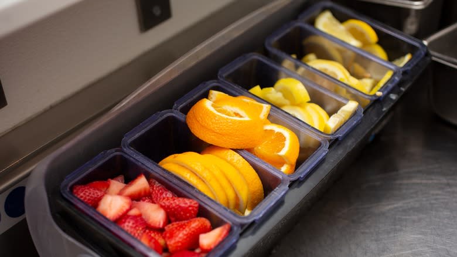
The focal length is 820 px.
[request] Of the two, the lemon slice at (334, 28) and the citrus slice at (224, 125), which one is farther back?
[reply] The lemon slice
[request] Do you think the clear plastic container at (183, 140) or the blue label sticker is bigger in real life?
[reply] The clear plastic container
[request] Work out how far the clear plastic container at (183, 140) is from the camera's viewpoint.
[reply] 28.3 inches
